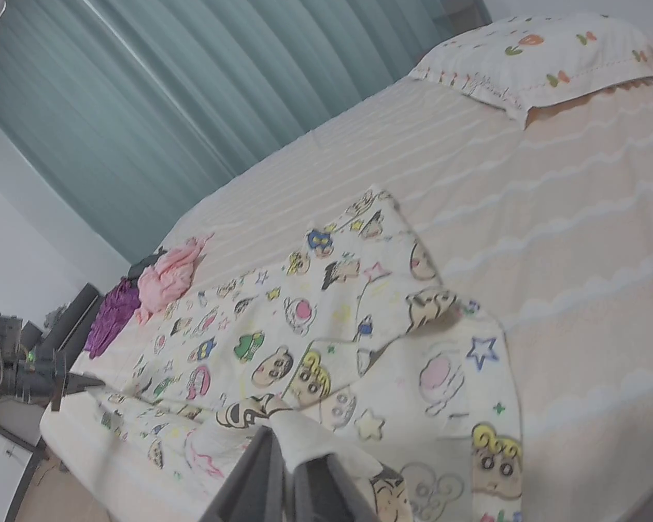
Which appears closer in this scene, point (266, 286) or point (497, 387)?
point (497, 387)

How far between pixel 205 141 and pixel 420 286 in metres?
1.791

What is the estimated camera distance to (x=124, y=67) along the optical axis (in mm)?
1209

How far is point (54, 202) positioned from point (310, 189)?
9.146ft

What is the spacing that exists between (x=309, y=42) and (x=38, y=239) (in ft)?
8.915

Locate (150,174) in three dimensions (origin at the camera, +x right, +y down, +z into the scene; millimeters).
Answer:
(-1306, -686, 1719)

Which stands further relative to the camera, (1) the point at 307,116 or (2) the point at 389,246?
(1) the point at 307,116

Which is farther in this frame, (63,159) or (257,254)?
(63,159)

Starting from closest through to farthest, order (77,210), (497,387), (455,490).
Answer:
(455,490)
(497,387)
(77,210)

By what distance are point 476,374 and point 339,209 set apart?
1.132 feet

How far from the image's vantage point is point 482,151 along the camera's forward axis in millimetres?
361

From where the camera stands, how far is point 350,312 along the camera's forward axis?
0.270m

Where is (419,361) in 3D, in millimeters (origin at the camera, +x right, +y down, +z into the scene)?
(73, 75, 195)

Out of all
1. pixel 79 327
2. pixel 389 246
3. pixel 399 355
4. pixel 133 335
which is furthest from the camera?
pixel 79 327

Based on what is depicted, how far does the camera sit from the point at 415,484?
0.436 ft

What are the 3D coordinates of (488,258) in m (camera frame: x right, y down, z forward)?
(0.152, -0.004, 0.236)

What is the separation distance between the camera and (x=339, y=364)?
0.747ft

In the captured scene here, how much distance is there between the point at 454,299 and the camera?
0.192m

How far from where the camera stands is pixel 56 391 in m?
0.245

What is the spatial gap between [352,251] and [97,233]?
9.527ft

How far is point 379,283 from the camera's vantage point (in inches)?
9.69

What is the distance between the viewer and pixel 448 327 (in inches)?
8.29

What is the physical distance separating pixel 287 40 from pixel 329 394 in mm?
1638
